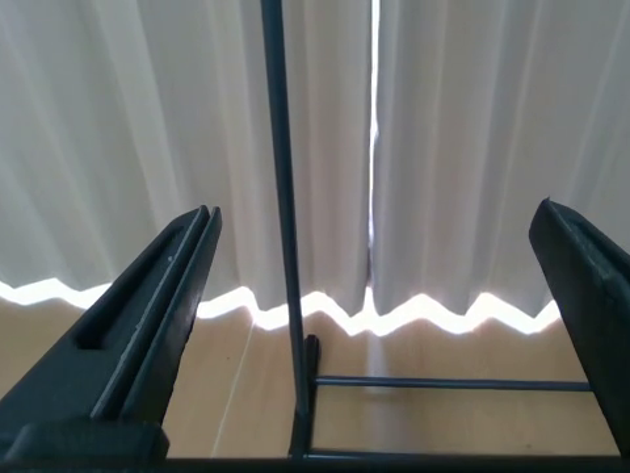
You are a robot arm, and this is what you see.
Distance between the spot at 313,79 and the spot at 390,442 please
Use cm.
It comes to 70.0 centimeters.
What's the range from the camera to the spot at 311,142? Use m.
That's 0.871 meters.
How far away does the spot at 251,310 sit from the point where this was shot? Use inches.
It's 42.9 inches away.
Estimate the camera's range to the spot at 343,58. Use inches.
Depth: 28.8 inches.
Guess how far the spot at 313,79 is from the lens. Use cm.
The spot at 313,79 sits about 79.8 centimeters away.
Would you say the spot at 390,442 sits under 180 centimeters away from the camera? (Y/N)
Y
